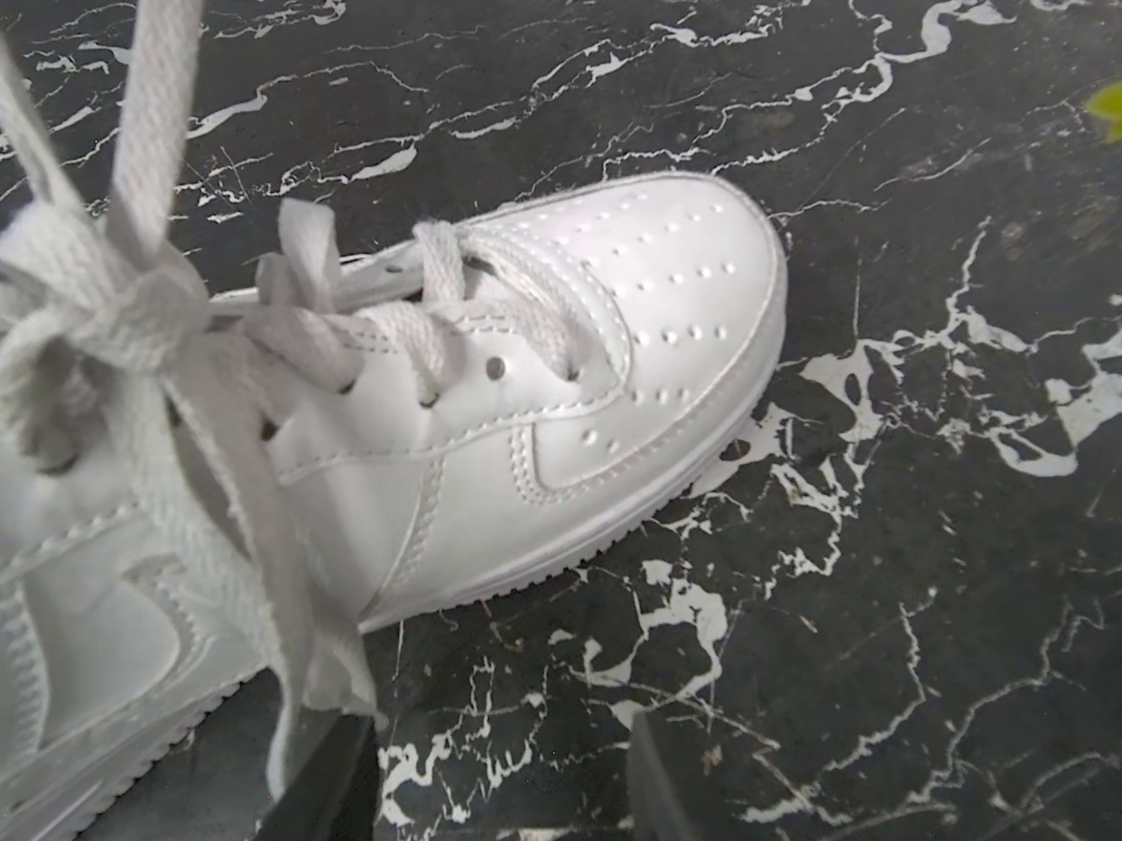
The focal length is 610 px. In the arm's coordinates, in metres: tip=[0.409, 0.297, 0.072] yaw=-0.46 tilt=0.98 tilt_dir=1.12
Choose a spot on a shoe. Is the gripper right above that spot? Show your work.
Shoe: at (30, 508)
Where the gripper would land: (504, 752)
Gap right in the picture ≈ -0.060 m
Gap up in the picture ≈ 0.023 m
Picture right, in the arm's axes = (cos(yaw), sin(yaw)) = (cos(-0.46), sin(-0.46)) = (0.896, -0.444)
Picture up, in the arm's axes = (-sin(yaw), cos(yaw)) = (0.444, 0.896)
Move = gap right × picture right + gap up × picture up = -0.060 × (0.896, -0.444) + 0.023 × (0.444, 0.896) = (-0.044, 0.047) m
Goal = tip + move = (0.409, 0.297) + (-0.044, 0.047) = (0.365, 0.344) m
Distance to move = √((-0.044)² + 0.047²) = 0.064 m
Lined up (within 0.02 m)? 0.064 ≥ 0.02, so no
